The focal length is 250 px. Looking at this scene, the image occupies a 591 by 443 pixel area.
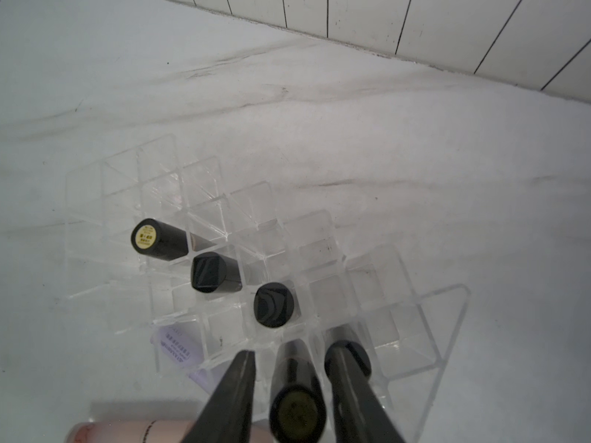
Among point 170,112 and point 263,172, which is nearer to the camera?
point 263,172

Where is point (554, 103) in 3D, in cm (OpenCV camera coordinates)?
(21.2, -9.0, 20.6)

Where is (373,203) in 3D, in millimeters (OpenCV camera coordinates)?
(64, -13, 204)

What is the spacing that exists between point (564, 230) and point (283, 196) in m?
0.209

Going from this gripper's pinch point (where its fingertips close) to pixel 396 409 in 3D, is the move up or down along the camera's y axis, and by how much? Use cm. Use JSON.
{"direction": "down", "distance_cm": 6.6}

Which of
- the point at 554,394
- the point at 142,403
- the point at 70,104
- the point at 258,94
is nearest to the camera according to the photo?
the point at 554,394

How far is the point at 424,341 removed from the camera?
6.85 inches

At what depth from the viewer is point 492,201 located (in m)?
0.192

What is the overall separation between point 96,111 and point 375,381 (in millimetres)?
370

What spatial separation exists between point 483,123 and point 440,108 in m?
0.035

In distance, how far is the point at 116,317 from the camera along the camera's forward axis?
0.690ft

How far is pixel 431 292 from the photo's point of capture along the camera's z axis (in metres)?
0.181

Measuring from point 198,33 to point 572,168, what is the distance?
1.231 feet

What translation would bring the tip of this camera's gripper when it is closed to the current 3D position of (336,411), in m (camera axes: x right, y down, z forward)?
(0.015, 0.010, -0.009)

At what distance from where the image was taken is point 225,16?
0.945 feet

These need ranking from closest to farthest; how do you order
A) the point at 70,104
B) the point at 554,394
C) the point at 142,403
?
1. the point at 554,394
2. the point at 142,403
3. the point at 70,104

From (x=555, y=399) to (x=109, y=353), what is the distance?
0.319 metres

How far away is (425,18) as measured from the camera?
225 mm

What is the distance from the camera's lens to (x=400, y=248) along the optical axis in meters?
0.192

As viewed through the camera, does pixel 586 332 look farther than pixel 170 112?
No

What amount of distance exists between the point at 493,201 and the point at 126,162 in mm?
333

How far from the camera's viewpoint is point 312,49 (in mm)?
256

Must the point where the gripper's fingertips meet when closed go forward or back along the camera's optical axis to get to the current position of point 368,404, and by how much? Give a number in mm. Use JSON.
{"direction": "back", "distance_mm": 28}

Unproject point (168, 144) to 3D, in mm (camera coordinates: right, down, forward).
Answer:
(-129, -73, 251)

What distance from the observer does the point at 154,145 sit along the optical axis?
0.253 m

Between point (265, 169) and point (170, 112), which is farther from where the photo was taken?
point (170, 112)

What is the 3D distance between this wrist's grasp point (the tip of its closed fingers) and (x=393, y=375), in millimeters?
113
